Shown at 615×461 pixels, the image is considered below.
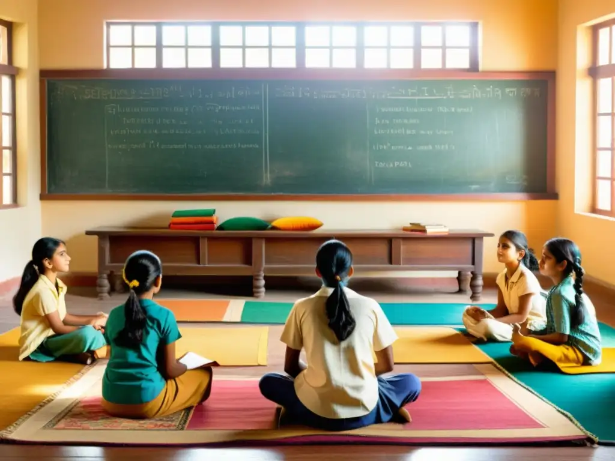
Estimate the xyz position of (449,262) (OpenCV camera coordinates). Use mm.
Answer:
(1247, 277, 6723)

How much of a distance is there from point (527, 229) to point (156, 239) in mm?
3440

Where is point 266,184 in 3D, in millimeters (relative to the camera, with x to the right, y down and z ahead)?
(-380, -431, 7180)

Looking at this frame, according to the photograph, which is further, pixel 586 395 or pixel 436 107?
pixel 436 107

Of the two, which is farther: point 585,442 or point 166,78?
point 166,78

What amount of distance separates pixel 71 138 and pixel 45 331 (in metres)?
3.23

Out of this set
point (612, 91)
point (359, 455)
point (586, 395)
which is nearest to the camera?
point (359, 455)

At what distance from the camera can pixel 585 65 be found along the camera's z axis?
6773 mm

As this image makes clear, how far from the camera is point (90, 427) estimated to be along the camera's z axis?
10.6 ft

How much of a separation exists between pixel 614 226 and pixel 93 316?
4.13m

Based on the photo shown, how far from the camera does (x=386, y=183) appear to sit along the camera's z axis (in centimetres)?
721

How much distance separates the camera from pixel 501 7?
7.09m

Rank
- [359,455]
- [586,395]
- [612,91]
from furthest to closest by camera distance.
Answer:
[612,91] → [586,395] → [359,455]

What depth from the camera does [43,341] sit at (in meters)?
4.38

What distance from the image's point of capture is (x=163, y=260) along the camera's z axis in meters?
6.74

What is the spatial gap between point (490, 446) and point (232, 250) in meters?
3.97

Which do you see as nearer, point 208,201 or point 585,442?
point 585,442

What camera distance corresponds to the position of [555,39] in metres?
7.14

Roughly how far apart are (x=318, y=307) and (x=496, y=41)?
486 cm

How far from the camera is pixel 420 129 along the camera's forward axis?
720 centimetres

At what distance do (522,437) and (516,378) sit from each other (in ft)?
3.08

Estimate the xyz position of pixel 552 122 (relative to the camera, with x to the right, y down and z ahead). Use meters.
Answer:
(2.30, -1.02, 7.20)

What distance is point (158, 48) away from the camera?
283 inches
